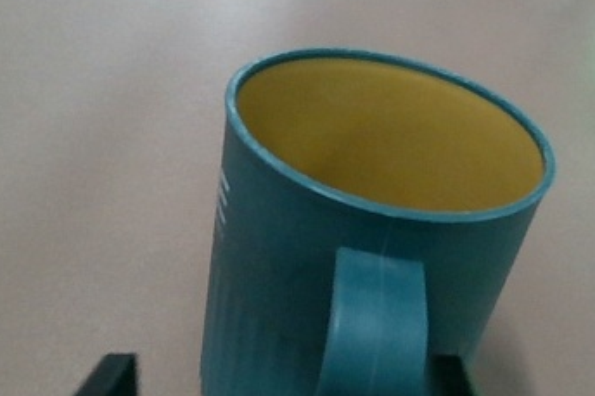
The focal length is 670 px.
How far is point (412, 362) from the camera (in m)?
0.117
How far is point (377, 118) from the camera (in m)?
0.197
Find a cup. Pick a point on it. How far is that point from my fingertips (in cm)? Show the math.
Where the fingertips would meet: at (285, 380), depth ≈ 16.4 cm
Cup: at (384, 184), depth ≈ 20.3 cm
Forward = object depth − fingertip depth = 20.3 − 16.4 = 3.9 cm
Right of the fingertips ≈ 2.8 cm
Down from the fingertips ≈ -4.5 cm
Straight-line distance = √(forward² + right² + down²) = √(3.9² + 2.8² + (-4.5)²) = 6.6 cm
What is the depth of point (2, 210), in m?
0.244
